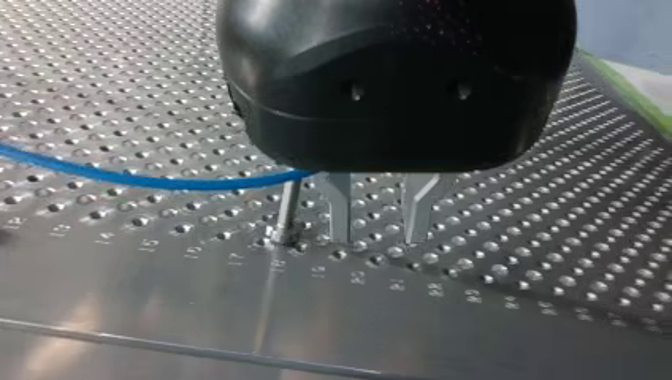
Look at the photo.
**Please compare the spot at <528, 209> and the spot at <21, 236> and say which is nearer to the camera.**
the spot at <21, 236>

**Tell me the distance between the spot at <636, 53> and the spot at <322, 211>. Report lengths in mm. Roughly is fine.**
approximately 872 millimetres

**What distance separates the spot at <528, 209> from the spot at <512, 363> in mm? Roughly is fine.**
approximately 142 millimetres

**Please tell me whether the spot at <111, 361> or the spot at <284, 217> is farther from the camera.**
the spot at <284, 217>

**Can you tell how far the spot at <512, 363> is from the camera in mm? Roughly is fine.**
approximately 213 millimetres

